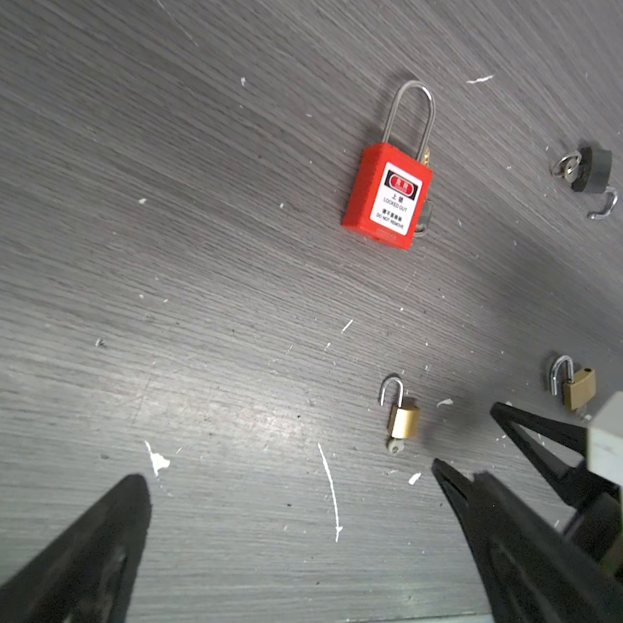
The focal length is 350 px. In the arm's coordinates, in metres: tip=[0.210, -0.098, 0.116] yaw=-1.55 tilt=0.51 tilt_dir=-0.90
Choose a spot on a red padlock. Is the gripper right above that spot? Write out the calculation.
Red padlock: pixel (387, 203)
Going straight down, the gripper lands at: (219, 364)
Error right in the picture ~ 0.090 m
Error up in the picture ~ 0.083 m
Picture right, in the arm's axes = (cos(yaw), sin(yaw)) = (cos(-1.55), sin(-1.55)) = (0.021, -1.000)
Picture up, in the arm's axes = (-sin(yaw), cos(yaw)) = (1.000, 0.021)
Move = error right * picture right + error up * picture up = 0.090 * (0.021, -1.000) + 0.083 * (1.000, 0.021) = (0.085, -0.088) m
Goal = tip + move = (0.210, -0.098) + (0.085, -0.088) = (0.295, -0.186) m
Length of the move = sqrt(0.085**2 + (-0.088)**2) = 0.122 m
Lined up (within 0.02 m)? 0.122 >= 0.02, so no
